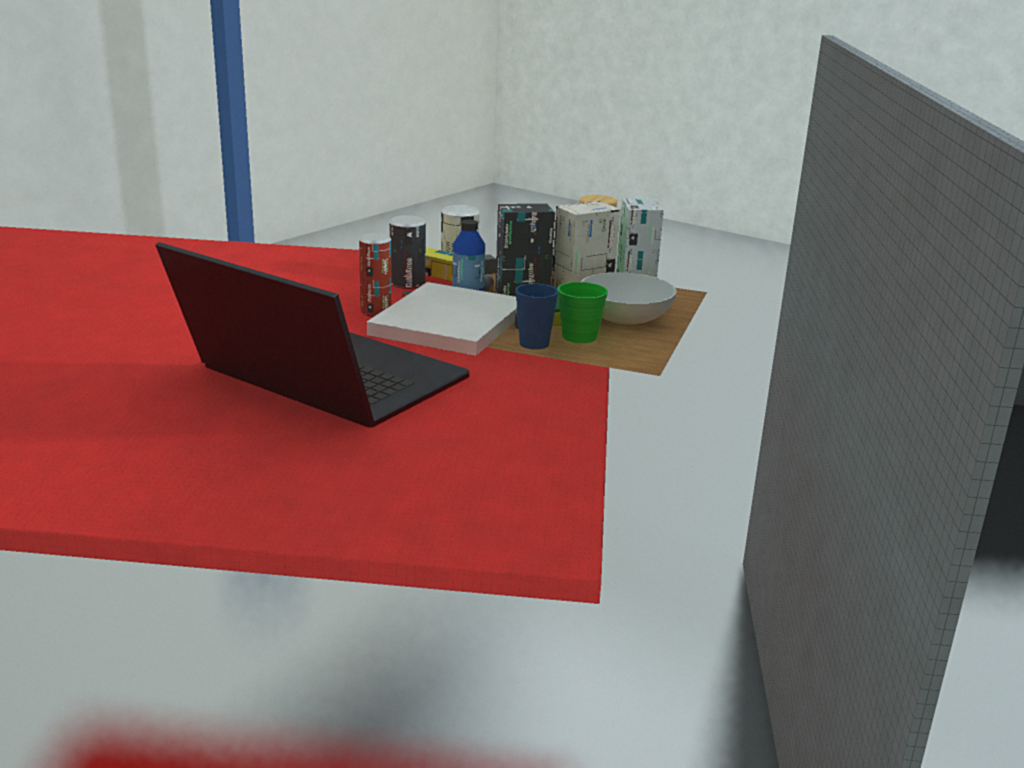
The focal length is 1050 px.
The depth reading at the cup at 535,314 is 1.6 m.
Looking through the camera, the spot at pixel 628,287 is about 1.9 m away.
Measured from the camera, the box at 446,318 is 1.7 m away.
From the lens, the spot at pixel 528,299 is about 1.6 m away.
